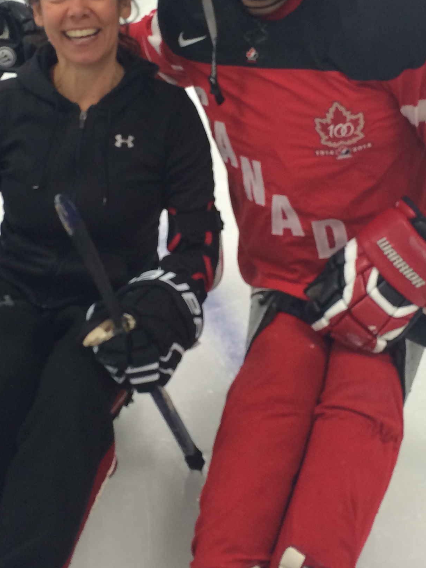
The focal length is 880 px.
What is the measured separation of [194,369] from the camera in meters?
1.67

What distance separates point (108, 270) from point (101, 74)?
0.29m

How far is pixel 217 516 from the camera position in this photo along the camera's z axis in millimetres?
1095

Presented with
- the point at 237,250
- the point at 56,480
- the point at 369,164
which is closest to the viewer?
the point at 56,480

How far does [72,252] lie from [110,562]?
454 mm

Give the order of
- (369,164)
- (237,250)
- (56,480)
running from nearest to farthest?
(56,480) < (369,164) < (237,250)

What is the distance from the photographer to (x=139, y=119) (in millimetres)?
1284

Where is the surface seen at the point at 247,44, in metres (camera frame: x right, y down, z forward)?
(0.05, -0.34, 1.24)

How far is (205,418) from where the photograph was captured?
5.12 feet

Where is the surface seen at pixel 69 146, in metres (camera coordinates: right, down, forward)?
(-0.21, -0.20, 1.28)

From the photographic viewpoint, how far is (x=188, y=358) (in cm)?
169

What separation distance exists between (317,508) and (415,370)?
39 centimetres

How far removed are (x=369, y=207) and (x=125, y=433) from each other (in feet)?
1.86

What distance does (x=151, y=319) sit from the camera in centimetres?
116

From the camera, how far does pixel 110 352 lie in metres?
1.14

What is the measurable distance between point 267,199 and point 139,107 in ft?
0.79

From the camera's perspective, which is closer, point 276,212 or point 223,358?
point 276,212

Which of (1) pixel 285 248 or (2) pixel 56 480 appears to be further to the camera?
(1) pixel 285 248

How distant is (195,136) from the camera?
131 cm

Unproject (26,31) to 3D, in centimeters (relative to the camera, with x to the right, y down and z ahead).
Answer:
(-31, -42, 145)

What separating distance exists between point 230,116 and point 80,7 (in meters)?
0.27

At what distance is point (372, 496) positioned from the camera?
43.2 inches
